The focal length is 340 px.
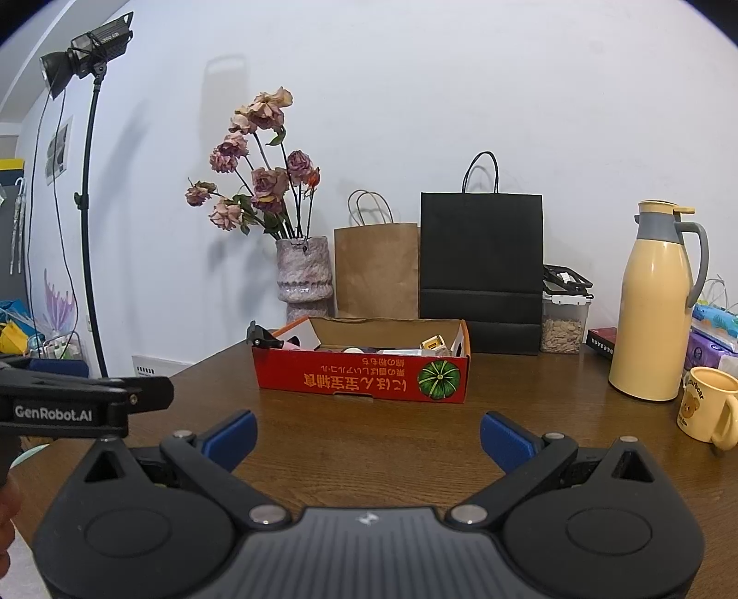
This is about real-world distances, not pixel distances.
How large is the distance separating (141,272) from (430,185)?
1055 millimetres

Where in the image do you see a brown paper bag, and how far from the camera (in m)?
(376, 272), 0.748 m

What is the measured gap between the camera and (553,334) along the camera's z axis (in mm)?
633

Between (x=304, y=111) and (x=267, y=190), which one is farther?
(x=304, y=111)

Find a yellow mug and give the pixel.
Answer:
(706,406)

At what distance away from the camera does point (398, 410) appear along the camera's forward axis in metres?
0.448

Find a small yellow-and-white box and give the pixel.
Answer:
(432, 343)

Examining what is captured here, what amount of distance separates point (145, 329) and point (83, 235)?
535 mm

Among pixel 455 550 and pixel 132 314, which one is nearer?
pixel 455 550

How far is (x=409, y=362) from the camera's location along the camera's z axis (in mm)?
457

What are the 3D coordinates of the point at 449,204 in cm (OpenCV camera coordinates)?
(15.6, -25.5, 63.5)

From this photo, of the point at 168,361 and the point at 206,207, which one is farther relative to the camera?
the point at 168,361

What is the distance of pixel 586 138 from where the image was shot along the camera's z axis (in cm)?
58.3

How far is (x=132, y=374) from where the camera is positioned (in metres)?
1.222

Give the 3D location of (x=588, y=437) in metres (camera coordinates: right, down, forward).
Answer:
(0.265, 0.127, 0.342)

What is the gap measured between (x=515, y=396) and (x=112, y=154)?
1624mm

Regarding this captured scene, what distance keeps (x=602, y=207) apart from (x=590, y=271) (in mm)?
157

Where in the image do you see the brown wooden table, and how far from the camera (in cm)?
[369,438], 38.5 cm

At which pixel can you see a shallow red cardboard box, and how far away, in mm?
[360, 380], 482 mm

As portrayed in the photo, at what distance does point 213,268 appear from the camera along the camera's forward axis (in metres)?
0.956

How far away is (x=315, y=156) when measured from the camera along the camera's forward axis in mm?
780

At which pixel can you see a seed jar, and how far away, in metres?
(564, 323), 0.622 metres

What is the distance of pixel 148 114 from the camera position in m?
0.884
